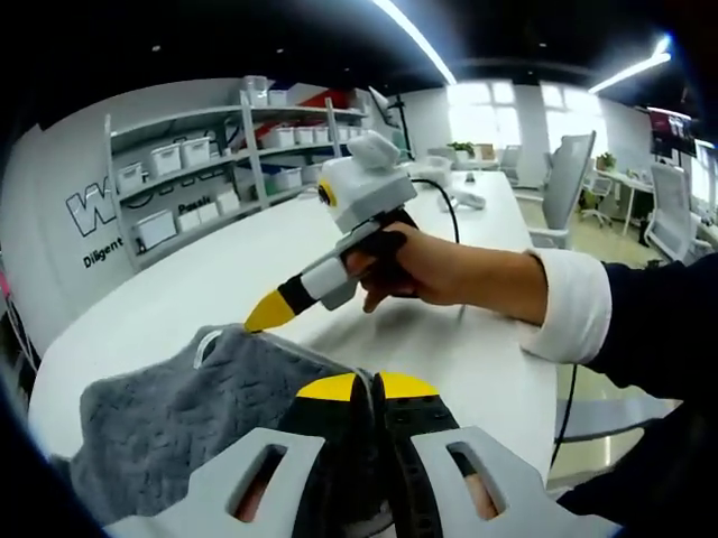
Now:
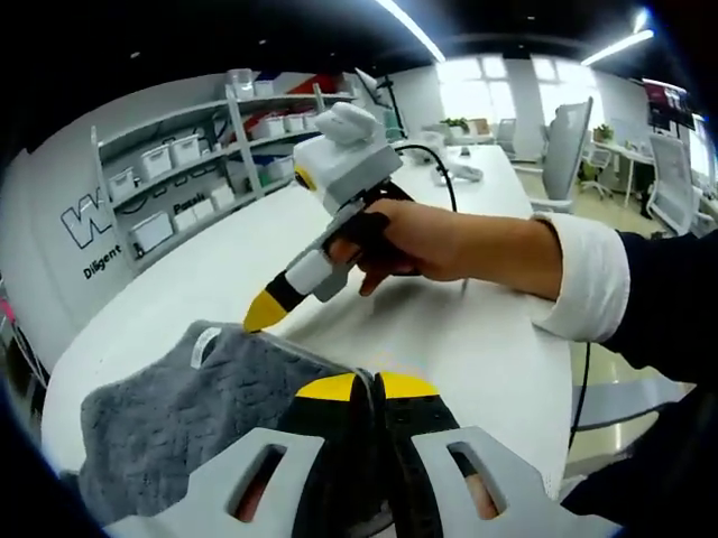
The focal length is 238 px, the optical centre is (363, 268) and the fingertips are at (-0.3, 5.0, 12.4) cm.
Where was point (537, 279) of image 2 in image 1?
[526, 307]
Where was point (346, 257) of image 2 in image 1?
[359, 269]
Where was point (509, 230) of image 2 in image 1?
[504, 262]
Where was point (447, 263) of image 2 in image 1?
[445, 289]
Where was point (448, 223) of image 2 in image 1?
[450, 252]
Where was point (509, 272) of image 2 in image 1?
[502, 300]
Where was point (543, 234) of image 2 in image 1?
[533, 267]
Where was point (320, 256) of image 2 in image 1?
[338, 264]
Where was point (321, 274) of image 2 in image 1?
[336, 281]
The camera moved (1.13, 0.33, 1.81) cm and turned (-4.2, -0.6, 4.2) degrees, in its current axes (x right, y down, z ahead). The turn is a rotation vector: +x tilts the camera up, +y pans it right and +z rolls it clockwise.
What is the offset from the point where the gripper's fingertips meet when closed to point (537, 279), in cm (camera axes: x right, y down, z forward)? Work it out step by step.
In image 1: (526, 307)
Lens distortion: too large to triangulate
Depth ≈ 15.5 cm
Right of the camera ≈ 14.2 cm
Down from the camera ≈ 0.9 cm
From the fingertips = (right, down, depth) - fingertips = (14.2, 0.9, 15.5) - (-0.3, 5.0, 12.4) = (14.5, -4.1, 3.1) cm
If I closed now, would that point be between the fingertips? no
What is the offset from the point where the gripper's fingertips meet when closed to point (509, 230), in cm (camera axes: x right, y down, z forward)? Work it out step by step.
In image 1: (504, 262)
Lens distortion: too large to triangulate
Depth ≈ 15.6 cm
Right of the camera ≈ 11.3 cm
Down from the camera ≈ -2.9 cm
From the fingertips = (right, down, depth) - fingertips = (11.3, -2.9, 15.6) - (-0.3, 5.0, 12.4) = (11.6, -7.9, 3.2) cm
If I closed now, would that point be between the fingertips? no
